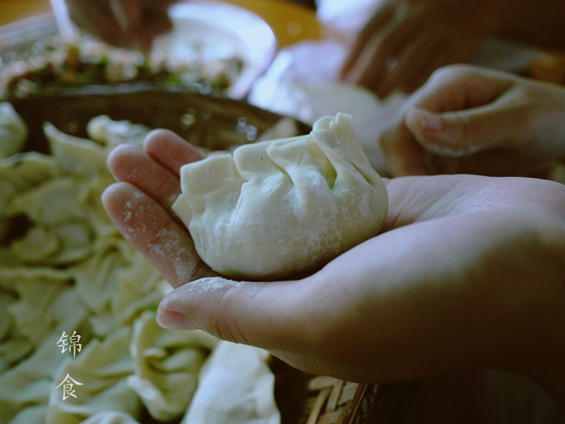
What is the longest dimension of the white dough dumpling near (283, 203)? Give it in cm. Digits only.
7.2
How far is the white dough dumpling near (283, 203) from me, looking through this camera? Give it in cm. Digits only.
22.3
